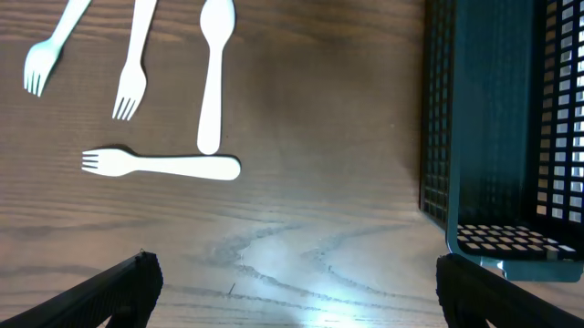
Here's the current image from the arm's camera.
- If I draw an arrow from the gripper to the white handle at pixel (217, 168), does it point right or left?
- Left
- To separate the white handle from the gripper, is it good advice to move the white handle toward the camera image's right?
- No
